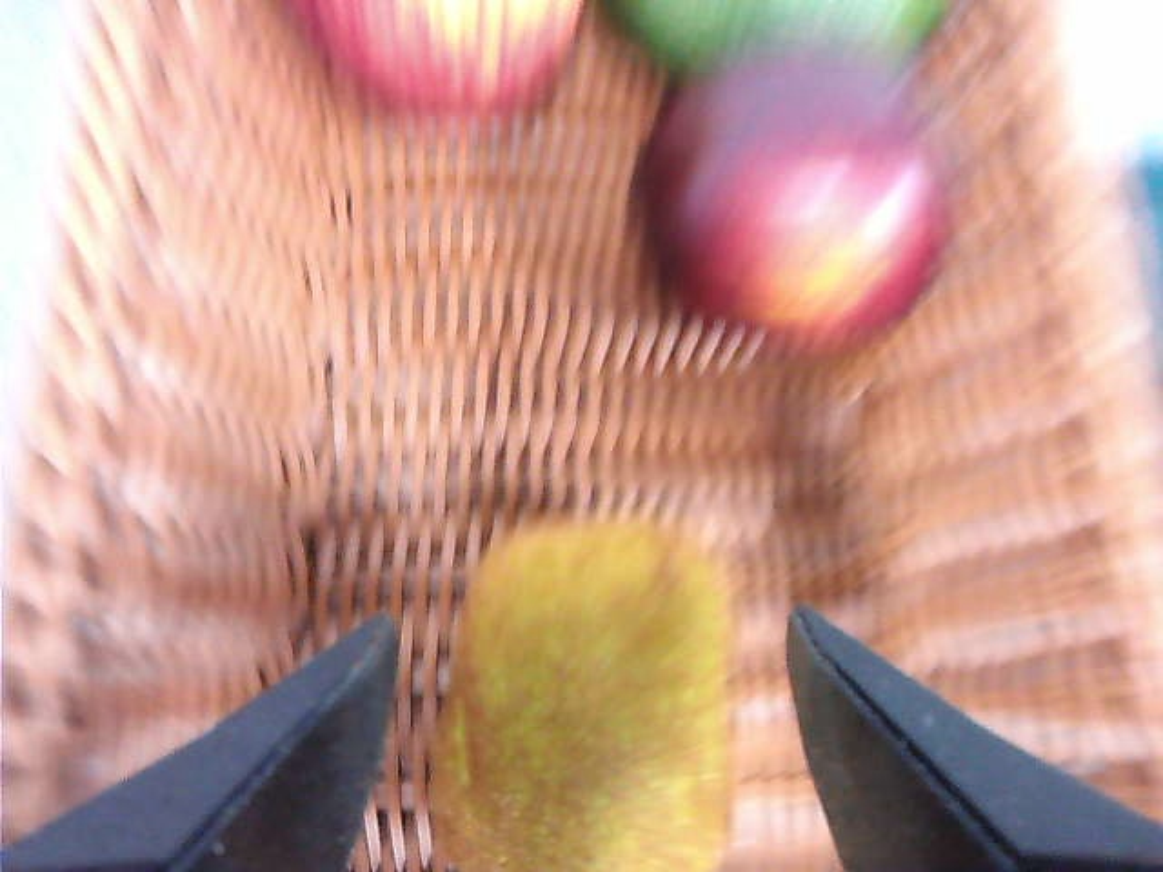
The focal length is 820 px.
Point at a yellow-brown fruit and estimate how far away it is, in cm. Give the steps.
Position in the image: (586, 698)
Edges: (447, 695), (727, 695)
Size in pixels = 727 - 447 = 280 px
Physical size ~ 5.1 cm
Depth = focal length * physical size / size in pixels = 820 * 5.1 / 280 = 14.9 cm
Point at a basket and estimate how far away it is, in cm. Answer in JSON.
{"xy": [220, 456], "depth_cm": 16.2}
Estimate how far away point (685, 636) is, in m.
0.14
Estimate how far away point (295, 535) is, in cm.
18.3
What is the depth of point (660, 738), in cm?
13.8
